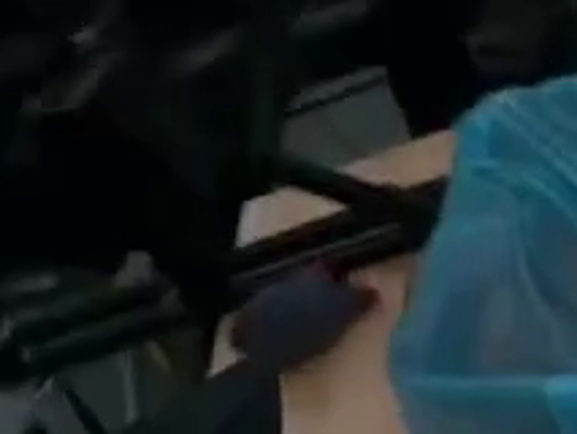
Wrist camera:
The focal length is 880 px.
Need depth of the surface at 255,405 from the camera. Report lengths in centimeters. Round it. 10 cm, roughly.
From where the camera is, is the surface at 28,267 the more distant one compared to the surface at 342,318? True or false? true
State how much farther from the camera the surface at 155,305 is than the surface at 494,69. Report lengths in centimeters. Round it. I'd say 17 cm.
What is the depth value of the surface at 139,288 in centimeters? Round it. I'd say 86 cm.
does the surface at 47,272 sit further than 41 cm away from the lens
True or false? true
